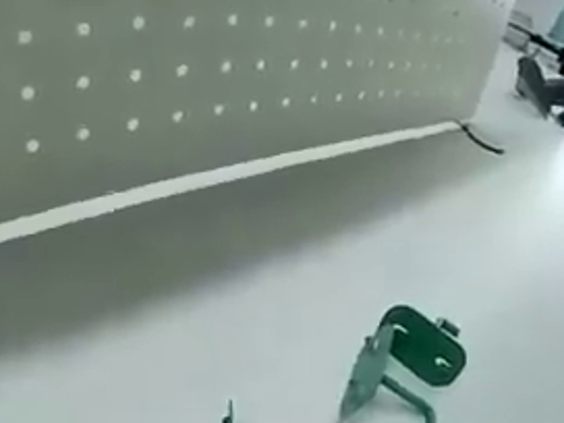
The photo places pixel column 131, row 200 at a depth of 23.5 cm.
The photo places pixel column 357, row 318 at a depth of 20.7 cm.
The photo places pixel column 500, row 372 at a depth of 19.8 cm.
